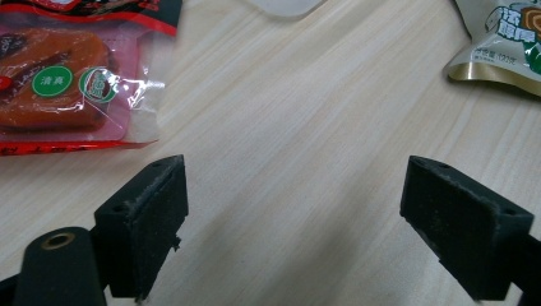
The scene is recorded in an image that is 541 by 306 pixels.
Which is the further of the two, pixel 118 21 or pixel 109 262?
pixel 118 21

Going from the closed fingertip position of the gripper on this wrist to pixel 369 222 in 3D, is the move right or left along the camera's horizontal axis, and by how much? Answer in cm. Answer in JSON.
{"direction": "right", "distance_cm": 3.5}

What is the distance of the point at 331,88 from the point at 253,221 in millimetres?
88

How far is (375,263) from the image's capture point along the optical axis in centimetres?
11.8

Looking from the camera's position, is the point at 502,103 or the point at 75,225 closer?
the point at 75,225

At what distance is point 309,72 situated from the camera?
0.17m

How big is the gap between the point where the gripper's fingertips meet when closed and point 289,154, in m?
0.03

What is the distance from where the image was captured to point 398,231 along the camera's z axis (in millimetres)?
124

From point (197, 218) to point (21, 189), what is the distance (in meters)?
0.08

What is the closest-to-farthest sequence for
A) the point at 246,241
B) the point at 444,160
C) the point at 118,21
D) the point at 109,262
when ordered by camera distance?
1. the point at 109,262
2. the point at 246,241
3. the point at 444,160
4. the point at 118,21

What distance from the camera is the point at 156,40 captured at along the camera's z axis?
170mm

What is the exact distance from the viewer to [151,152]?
5.45 inches

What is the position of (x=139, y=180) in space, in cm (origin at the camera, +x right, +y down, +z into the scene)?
(-3.7, 0.8, 7.8)

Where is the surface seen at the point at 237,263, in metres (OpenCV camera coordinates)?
(-0.014, 0.046, 0.117)

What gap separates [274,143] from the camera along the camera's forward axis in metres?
0.14

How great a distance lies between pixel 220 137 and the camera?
0.14 m

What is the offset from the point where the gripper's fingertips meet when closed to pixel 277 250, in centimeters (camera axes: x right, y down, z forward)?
(-0.7, 3.4, 0.6)

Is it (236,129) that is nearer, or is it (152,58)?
(236,129)

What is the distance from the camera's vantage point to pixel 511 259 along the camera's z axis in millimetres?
64

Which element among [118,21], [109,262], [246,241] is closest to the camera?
[109,262]

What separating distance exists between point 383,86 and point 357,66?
20 mm

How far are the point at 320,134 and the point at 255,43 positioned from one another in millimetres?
75

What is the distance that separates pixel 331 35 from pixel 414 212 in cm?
13.1

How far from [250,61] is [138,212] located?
12.4cm

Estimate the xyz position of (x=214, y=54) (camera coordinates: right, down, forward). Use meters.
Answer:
(-0.034, -0.061, 0.169)

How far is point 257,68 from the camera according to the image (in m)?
0.17

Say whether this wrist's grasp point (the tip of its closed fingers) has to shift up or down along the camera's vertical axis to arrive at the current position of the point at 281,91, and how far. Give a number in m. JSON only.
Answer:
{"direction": "up", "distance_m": 0.043}
